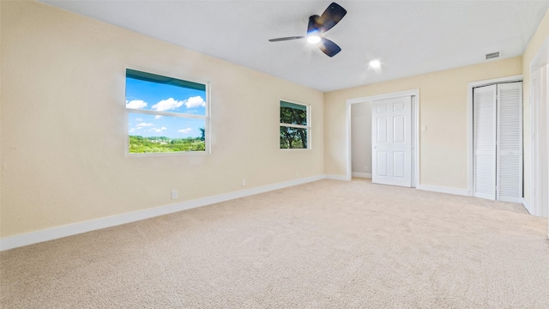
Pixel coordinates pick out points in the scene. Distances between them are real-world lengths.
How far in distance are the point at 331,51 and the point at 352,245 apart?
7.81 ft

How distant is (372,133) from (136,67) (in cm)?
527

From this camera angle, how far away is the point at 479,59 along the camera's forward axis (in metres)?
4.10

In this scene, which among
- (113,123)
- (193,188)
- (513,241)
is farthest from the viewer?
(193,188)

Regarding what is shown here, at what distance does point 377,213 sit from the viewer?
335 cm

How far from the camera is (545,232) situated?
2.57 m

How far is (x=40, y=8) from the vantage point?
8.04ft

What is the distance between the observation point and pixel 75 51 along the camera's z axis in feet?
8.72

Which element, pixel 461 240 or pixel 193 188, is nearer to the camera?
pixel 461 240

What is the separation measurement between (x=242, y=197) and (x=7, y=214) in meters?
2.94

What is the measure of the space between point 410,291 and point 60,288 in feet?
7.97

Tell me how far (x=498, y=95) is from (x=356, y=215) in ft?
11.4

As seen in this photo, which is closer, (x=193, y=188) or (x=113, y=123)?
(x=113, y=123)

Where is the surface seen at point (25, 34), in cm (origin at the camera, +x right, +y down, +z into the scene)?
(-254, -122, 236)

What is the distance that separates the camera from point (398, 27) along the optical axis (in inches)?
116

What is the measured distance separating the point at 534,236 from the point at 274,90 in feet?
14.8

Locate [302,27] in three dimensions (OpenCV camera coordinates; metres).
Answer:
(0.35, -1.61, 2.95)

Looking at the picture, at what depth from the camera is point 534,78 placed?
3.23m

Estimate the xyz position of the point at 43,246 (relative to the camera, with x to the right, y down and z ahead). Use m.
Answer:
(-2.32, 0.93, 2.33)

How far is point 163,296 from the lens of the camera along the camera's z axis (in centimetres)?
154

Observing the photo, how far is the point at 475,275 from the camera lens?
175 cm

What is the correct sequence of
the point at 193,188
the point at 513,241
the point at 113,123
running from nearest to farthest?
1. the point at 513,241
2. the point at 113,123
3. the point at 193,188

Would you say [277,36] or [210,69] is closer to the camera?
[277,36]
